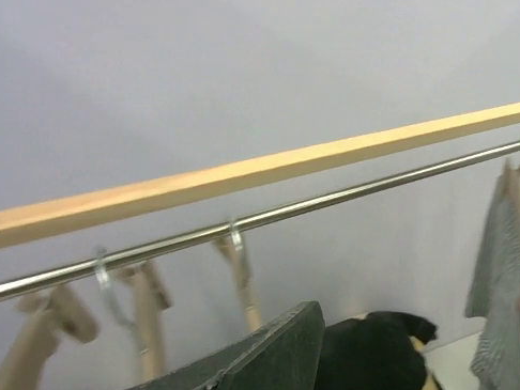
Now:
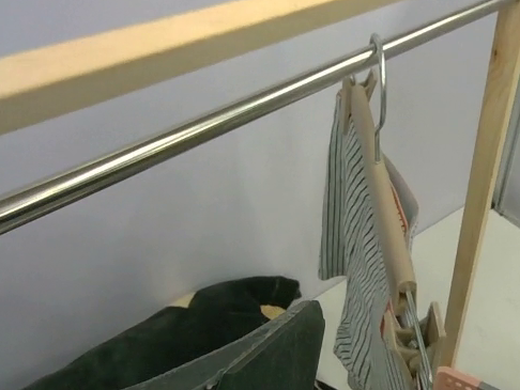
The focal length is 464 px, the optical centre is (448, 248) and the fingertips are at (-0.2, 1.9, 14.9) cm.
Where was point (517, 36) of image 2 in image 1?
out of view
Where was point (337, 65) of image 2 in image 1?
[502, 147]
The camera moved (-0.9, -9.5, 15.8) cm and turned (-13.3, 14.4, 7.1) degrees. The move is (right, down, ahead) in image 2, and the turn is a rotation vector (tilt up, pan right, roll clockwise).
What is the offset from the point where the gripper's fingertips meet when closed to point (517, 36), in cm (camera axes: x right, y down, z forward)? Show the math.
In image 1: out of view, so can't triangulate
Depth: about 34.1 cm
Right of the camera = (x - centre x) * depth / focal length = (517 - 448) * 34.1 / 464 = 5.1 cm
Down from the camera = (y - centre y) * depth / focal length = (36 - 248) * 34.1 / 464 = -15.6 cm
Offset = (right, down, depth) - fingertips = (5.1, -15.6, 34.1) - (-0.2, 1.9, 14.9) = (5.3, -17.5, 19.2) cm
Is that point where the fingertips would close? no
